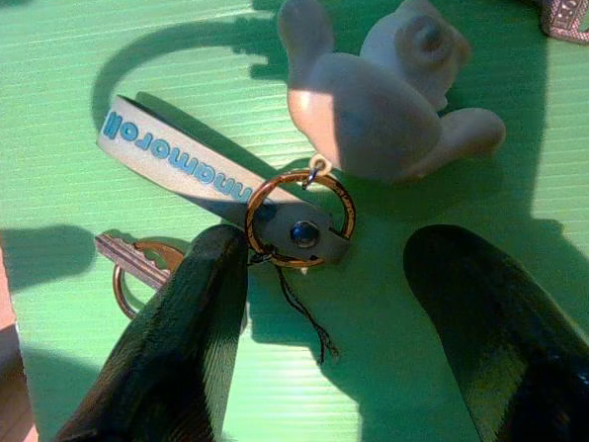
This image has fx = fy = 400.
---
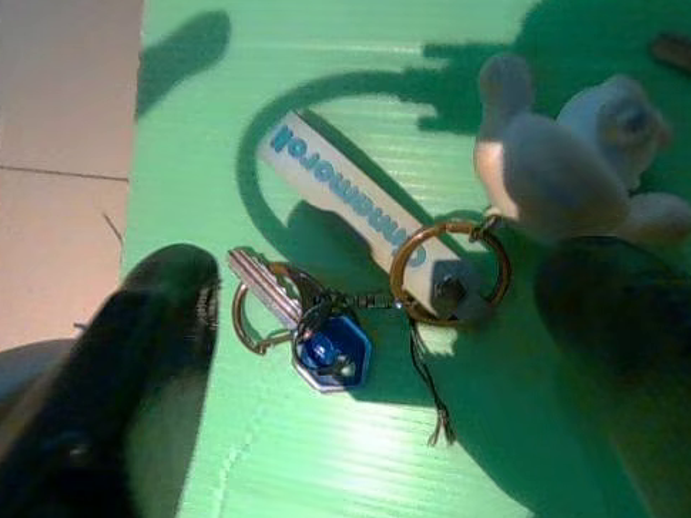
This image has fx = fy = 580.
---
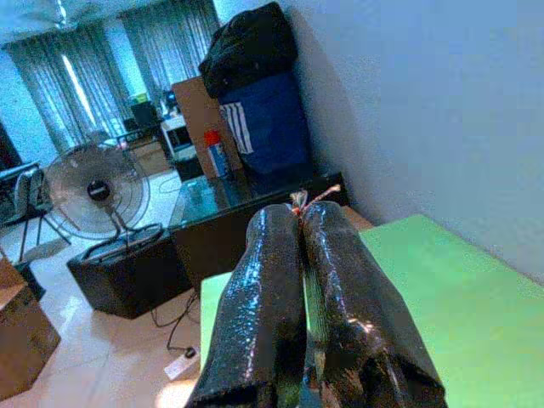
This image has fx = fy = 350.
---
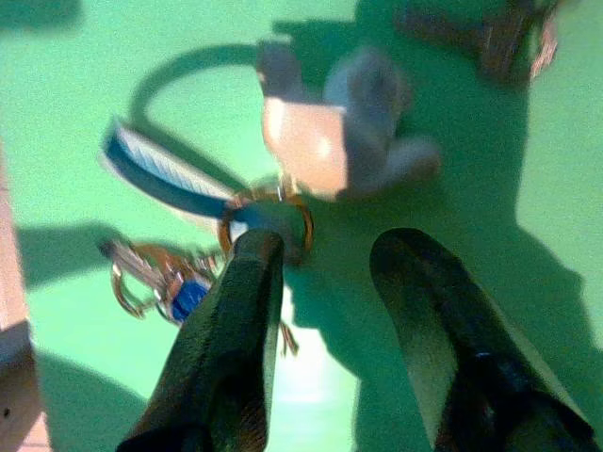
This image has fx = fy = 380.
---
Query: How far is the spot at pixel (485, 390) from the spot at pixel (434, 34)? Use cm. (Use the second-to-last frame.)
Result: 42.0
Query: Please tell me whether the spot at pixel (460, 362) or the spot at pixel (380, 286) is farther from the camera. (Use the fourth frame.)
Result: spot at pixel (380, 286)
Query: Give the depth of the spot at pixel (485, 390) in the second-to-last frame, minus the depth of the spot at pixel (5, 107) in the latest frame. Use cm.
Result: 20.5
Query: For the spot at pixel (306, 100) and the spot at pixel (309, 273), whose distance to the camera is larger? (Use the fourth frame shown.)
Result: spot at pixel (309, 273)
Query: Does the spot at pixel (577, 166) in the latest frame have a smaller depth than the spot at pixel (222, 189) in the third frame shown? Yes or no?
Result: Yes
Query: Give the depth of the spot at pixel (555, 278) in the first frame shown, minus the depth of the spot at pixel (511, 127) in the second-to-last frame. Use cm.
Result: -27.3
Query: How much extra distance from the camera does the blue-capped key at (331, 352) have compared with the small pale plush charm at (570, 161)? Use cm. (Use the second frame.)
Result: 2.8
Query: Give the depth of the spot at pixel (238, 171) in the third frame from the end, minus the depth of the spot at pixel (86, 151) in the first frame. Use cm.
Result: 3.5
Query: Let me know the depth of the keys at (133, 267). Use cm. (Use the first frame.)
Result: 11.1
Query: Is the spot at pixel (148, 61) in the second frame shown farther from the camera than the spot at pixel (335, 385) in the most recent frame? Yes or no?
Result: Yes
